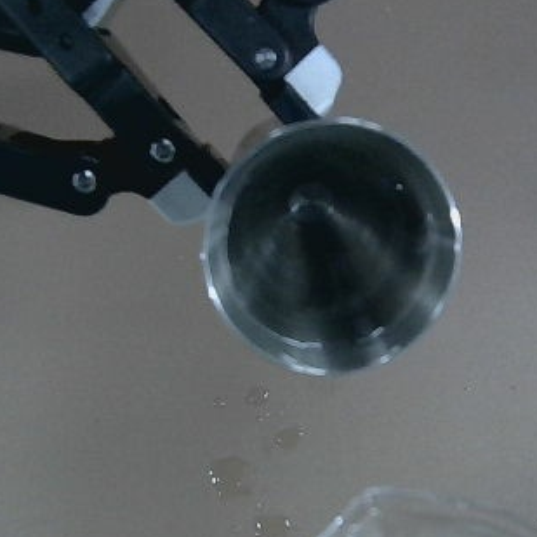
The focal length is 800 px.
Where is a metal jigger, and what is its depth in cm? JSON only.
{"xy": [331, 252], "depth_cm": 16.8}
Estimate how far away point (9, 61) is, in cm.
37.8
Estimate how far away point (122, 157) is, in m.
0.175
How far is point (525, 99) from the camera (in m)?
0.412
